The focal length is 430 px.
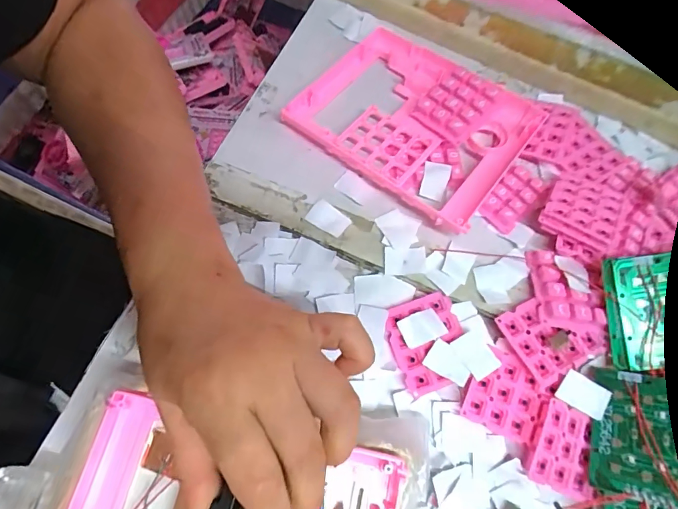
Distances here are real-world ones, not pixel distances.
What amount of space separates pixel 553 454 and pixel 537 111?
25.1 cm

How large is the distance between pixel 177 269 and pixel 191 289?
1.6 centimetres

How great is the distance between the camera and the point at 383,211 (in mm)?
318

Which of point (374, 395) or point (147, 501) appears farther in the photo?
point (374, 395)

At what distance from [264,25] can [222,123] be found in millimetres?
579

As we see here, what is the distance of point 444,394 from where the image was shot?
0.28 metres

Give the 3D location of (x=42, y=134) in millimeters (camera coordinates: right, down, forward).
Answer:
(-558, -225, 801)

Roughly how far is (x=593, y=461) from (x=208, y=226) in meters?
0.27

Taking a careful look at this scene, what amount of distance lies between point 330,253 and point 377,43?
191 millimetres

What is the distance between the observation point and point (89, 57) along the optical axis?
0.26 meters

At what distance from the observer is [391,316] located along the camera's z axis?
0.953 ft

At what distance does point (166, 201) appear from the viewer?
248 millimetres

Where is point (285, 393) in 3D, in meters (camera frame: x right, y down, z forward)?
(-0.023, 0.060, 0.185)

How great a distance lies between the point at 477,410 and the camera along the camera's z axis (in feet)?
0.89

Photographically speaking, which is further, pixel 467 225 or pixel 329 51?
pixel 329 51

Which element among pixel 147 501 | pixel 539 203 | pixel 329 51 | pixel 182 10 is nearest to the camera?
pixel 147 501

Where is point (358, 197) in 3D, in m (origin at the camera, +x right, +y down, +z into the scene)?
(0.014, -0.043, 0.321)

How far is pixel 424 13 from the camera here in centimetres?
37.5

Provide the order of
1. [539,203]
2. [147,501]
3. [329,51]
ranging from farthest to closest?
1. [329,51]
2. [539,203]
3. [147,501]

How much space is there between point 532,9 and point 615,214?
0.21 meters

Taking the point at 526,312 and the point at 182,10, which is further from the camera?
the point at 182,10

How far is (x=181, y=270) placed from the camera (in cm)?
22.8

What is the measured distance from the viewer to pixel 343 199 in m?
0.32
